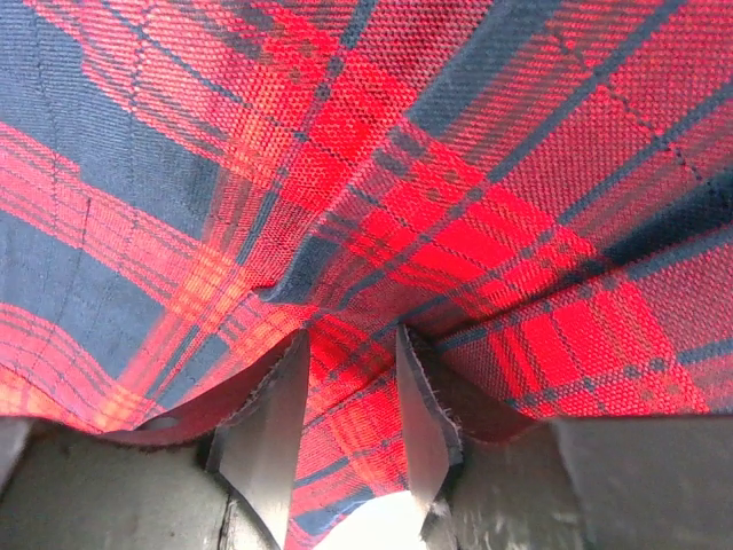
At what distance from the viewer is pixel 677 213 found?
9.9 centimetres

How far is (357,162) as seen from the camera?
0.396 ft

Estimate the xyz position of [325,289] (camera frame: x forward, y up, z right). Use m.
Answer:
(0.143, -0.003, -0.013)

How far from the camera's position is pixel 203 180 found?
5.33 inches

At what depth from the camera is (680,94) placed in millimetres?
87

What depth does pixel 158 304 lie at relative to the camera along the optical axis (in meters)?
0.173

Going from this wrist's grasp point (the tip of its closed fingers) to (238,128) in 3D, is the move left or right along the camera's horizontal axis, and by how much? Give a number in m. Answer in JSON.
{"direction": "left", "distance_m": 0.030}

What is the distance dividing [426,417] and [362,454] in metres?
0.098

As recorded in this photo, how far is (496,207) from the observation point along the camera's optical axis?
11.1 cm

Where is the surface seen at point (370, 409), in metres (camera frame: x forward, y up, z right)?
(0.154, -0.045, 0.001)

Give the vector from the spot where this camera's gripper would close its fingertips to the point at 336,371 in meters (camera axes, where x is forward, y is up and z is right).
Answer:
(0.005, -0.012, -0.006)

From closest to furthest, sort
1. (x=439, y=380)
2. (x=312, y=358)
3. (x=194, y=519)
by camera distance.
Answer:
(x=194, y=519) → (x=439, y=380) → (x=312, y=358)

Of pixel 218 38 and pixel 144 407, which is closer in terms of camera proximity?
pixel 218 38

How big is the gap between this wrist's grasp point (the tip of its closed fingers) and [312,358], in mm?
18

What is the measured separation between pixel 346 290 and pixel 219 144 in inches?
2.20

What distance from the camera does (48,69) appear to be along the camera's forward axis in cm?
12.8

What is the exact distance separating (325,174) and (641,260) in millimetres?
81

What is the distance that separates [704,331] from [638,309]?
1.4 cm

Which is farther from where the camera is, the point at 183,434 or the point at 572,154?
the point at 572,154

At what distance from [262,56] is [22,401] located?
228mm

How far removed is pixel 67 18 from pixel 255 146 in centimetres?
5.7

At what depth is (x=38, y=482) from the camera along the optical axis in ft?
0.107

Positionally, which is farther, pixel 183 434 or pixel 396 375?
pixel 396 375

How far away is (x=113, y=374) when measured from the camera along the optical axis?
0.649ft

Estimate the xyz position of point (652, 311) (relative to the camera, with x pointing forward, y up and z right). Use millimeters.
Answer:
(103, -8, 65)

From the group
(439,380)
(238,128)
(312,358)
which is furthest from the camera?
(312,358)

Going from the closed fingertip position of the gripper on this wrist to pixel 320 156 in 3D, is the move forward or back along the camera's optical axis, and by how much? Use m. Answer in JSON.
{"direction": "back", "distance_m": 0.027}
